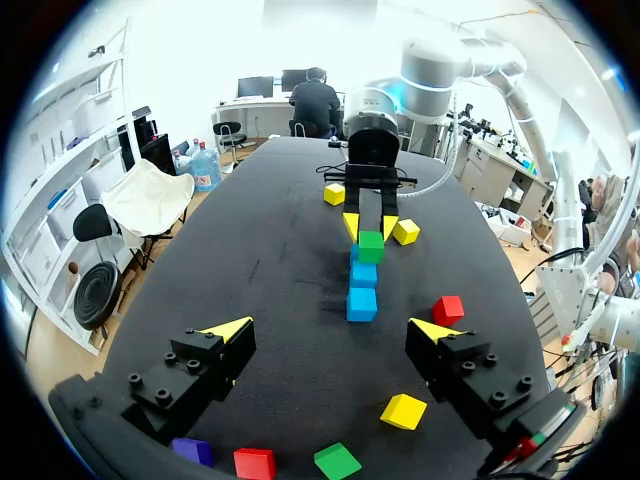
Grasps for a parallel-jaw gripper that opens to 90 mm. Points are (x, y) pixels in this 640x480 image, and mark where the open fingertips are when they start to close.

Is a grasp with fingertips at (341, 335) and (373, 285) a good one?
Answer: Yes

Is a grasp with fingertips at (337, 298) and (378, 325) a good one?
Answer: Yes

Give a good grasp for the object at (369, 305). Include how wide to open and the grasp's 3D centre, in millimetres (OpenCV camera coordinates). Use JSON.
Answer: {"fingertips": [[338, 307], [379, 308]], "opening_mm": 52, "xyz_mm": [36, 77, 246]}

